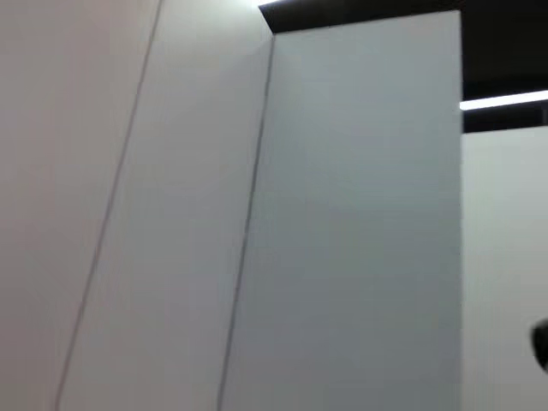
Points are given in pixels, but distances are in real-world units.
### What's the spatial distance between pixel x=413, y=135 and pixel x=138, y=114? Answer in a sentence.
Taking depth into account, pixel x=413, y=135 and pixel x=138, y=114 are 25.5 centimetres apart.

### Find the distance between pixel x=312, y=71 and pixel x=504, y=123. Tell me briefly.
distance from pixel x=312, y=71 to pixel x=504, y=123 is roughly 132.0 centimetres

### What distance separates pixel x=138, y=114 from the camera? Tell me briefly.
Along the camera's viewing axis, pixel x=138, y=114 is 35.9 centimetres out.

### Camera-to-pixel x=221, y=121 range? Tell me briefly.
The camera is separated from pixel x=221, y=121 by 47.7 centimetres.

